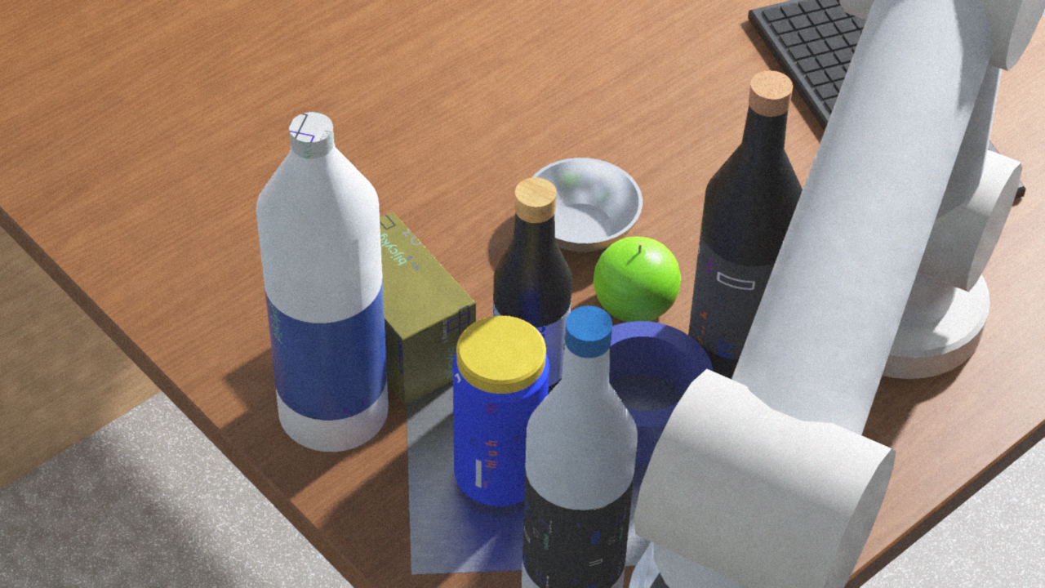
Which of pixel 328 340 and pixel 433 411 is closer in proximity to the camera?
pixel 328 340

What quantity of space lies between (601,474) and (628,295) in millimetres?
319

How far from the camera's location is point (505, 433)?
152.5 cm

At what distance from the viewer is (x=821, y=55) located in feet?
6.335

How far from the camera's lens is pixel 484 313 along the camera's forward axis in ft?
5.684

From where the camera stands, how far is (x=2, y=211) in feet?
5.913

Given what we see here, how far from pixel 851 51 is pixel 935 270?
1.278 ft

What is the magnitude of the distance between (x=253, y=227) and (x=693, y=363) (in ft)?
1.364

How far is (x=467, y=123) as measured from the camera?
1.885 meters

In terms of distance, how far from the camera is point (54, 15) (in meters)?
1.973

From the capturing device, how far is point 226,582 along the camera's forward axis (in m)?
2.663

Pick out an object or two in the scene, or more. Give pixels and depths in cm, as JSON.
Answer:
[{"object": "bowl", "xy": [592, 202], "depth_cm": 181.3}]

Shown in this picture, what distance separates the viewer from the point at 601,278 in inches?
66.80

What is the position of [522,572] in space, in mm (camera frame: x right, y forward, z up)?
(0, 1534, -206)

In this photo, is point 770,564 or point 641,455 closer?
point 770,564

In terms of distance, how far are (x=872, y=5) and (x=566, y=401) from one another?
0.330 metres

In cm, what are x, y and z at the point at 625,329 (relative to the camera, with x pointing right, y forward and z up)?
(8.3, 165.9, -2.8)
